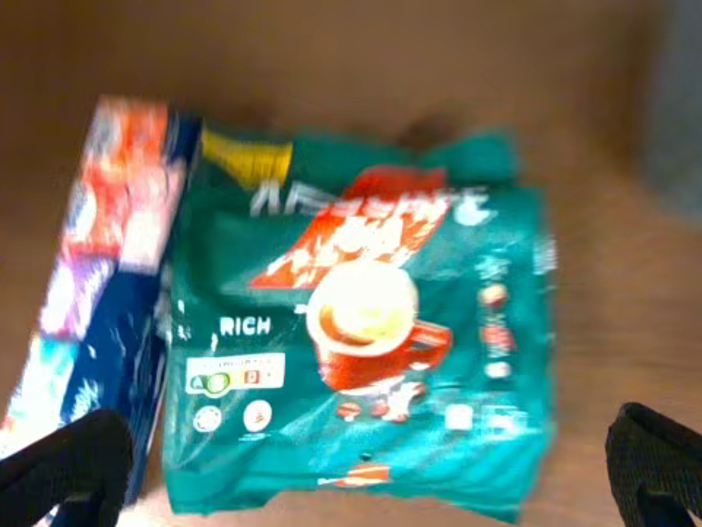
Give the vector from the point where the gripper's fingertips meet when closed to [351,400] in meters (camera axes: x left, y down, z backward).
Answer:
(0.004, 0.035, -0.144)

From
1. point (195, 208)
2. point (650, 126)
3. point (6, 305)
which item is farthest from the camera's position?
point (6, 305)

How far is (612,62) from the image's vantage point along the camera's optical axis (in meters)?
0.335

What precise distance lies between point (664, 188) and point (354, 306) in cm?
21.7

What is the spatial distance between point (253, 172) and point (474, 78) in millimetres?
196

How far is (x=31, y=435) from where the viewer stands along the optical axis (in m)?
0.292

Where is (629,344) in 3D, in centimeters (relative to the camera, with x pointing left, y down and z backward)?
(-17.9, 5.2, -29.3)

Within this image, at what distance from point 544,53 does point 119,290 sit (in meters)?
0.340

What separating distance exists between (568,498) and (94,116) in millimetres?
457

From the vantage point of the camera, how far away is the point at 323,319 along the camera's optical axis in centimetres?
24.7

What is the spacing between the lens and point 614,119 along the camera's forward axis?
325 millimetres

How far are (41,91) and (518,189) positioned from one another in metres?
0.410

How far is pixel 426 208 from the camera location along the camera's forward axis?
0.253 m

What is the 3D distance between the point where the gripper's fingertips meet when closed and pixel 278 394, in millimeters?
151

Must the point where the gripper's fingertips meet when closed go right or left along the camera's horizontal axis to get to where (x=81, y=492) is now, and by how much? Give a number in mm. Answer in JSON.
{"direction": "left", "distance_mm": 50}

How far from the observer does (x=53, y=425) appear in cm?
28.9

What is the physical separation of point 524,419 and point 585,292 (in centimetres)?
11.0

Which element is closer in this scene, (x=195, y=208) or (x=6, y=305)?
(x=195, y=208)

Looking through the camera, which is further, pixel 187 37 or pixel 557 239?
pixel 187 37

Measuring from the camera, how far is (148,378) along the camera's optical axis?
312mm

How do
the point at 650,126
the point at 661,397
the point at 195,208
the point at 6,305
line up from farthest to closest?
the point at 6,305
the point at 650,126
the point at 661,397
the point at 195,208

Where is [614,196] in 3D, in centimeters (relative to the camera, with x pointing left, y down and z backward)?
(-18.1, -4.6, -31.4)

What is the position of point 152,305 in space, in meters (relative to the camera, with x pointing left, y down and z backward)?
(0.125, 0.027, -0.309)

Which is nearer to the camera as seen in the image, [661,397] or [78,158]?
[661,397]

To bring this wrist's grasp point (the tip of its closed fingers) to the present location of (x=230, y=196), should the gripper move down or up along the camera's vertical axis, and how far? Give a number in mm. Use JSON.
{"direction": "up", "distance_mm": 67}

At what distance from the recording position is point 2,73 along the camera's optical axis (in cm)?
43.8

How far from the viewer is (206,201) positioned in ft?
0.790
